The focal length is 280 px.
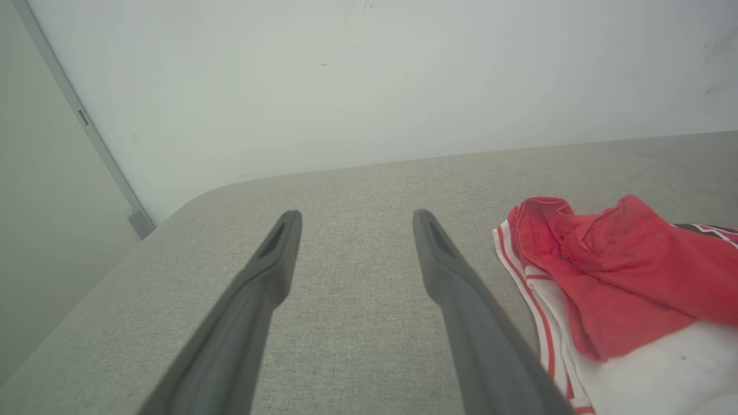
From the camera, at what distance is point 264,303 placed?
75 mm

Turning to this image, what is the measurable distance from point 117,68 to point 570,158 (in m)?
0.928

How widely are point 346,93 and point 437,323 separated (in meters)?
0.534

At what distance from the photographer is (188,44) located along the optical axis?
0.584 metres

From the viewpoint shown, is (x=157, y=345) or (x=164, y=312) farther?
(x=164, y=312)

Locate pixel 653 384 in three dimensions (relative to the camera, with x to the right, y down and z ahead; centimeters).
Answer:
(17.6, 11.6, 16.0)

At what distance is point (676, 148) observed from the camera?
39.0 cm

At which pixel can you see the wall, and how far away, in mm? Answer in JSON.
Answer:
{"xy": [369, 74], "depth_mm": 602}

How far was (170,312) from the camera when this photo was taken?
26.4cm

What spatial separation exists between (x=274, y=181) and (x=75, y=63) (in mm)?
595

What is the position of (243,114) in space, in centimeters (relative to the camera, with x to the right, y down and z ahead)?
(-29.7, -19.7, 65.8)

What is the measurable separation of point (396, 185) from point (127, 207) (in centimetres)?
80.5

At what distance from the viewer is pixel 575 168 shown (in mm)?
376

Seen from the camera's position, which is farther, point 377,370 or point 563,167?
point 563,167

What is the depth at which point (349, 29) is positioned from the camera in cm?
56.0

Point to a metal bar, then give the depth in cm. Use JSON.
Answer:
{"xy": [86, 126], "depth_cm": 66.3}

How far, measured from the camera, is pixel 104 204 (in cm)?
70.0

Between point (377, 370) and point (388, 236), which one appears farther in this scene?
point (388, 236)

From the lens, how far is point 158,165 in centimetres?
74.1
